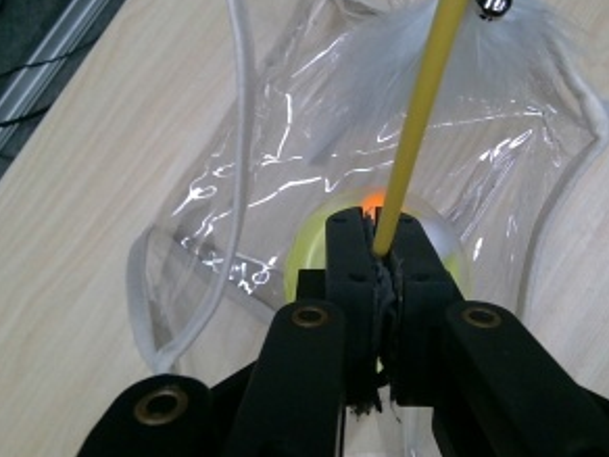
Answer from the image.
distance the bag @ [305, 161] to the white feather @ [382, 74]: 88 millimeters.
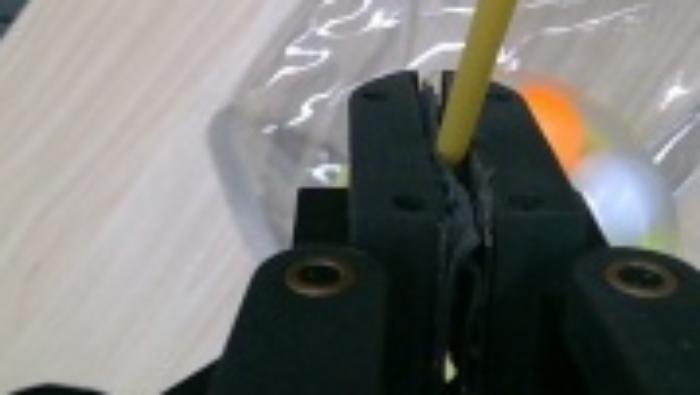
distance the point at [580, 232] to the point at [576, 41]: 335 millimeters.
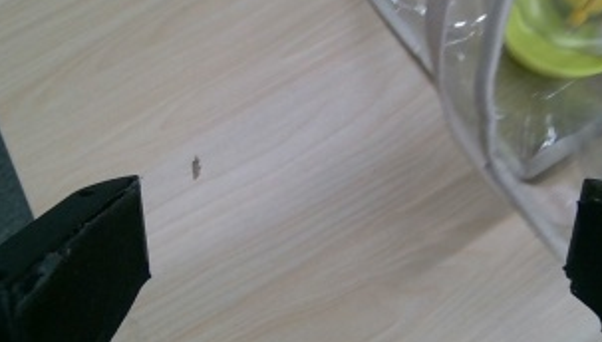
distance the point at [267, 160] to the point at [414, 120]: 104 millimeters.
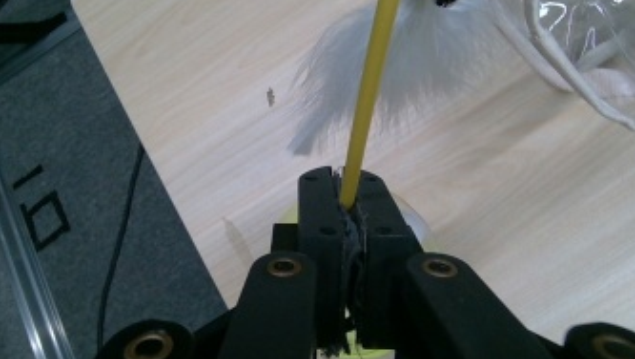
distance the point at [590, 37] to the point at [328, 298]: 303 millimeters.
